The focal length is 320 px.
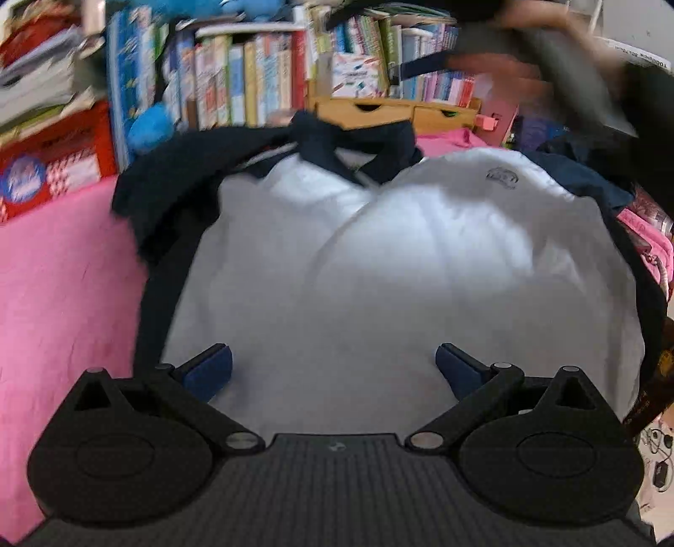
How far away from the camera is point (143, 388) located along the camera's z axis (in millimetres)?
78

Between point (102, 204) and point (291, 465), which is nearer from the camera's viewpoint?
point (291, 465)

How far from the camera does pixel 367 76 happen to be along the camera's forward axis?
1.793ft

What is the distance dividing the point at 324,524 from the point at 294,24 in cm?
63.5

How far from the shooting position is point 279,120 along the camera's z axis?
0.527m

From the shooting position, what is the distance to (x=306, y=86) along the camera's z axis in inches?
19.96

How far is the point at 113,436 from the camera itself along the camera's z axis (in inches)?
1.97

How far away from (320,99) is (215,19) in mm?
255

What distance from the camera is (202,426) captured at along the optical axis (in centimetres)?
6.3

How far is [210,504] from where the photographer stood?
0.130ft

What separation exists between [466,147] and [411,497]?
28.75 inches

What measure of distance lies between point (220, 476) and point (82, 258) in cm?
28.3

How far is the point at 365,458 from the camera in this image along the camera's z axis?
54mm

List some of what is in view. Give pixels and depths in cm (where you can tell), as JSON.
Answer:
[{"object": "white polo shirt", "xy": [379, 269]}, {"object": "pink sheet", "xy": [63, 294]}, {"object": "bookshelf", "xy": [252, 75], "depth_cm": 48.2}, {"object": "wooden drawer box", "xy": [379, 112], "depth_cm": 59.1}]

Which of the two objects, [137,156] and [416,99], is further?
[416,99]

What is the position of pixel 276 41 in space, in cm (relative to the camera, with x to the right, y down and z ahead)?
(-11.0, -42.6, 45.4)

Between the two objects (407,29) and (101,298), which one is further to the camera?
(407,29)

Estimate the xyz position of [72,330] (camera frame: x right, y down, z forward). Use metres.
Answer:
(-0.181, 0.038, 0.157)
